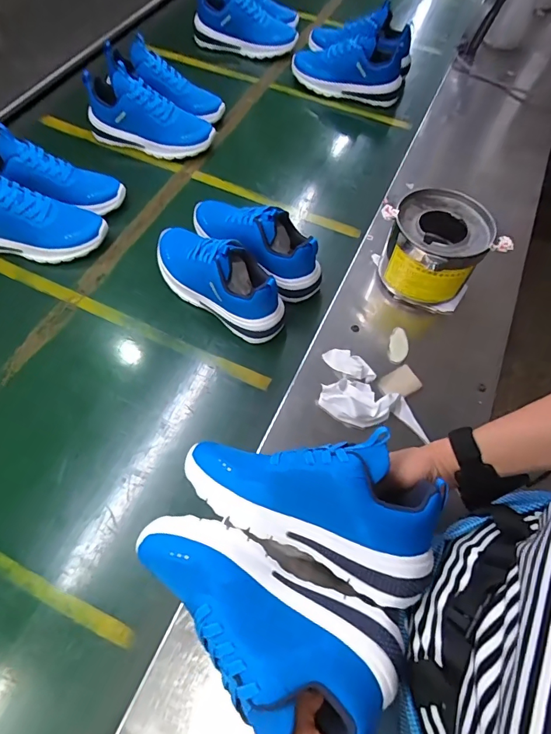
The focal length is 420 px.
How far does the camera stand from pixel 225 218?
0.674 m

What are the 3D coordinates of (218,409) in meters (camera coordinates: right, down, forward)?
(-0.080, 0.060, 0.594)

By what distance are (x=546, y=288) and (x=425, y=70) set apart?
964mm

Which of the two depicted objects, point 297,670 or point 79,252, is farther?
point 79,252

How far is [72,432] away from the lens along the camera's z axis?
1.866 ft

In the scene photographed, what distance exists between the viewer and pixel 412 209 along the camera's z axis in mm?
626

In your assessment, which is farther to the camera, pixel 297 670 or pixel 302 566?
pixel 302 566

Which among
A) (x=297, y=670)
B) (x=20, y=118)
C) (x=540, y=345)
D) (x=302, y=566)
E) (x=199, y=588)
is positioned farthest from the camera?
(x=540, y=345)

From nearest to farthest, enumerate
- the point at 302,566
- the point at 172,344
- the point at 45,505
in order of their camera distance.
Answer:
the point at 302,566 → the point at 45,505 → the point at 172,344

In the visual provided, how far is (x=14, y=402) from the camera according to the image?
0.578 meters

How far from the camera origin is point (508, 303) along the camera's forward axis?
782mm

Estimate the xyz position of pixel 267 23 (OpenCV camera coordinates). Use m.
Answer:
(-0.018, -0.805, 0.994)

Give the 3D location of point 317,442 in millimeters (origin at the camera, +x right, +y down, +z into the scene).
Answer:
(56, 100, 561)

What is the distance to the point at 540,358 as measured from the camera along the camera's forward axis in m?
1.573

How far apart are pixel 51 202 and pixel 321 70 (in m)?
0.659

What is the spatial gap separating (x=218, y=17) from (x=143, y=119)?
15.86 inches

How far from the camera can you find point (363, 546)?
0.377 meters

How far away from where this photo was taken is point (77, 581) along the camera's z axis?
1.604ft

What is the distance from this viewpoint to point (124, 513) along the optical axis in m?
0.526

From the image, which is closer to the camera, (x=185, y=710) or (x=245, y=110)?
(x=185, y=710)

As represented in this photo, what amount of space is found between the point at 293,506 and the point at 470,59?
1185 millimetres

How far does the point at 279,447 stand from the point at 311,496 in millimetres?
164

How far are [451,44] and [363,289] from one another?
839 millimetres
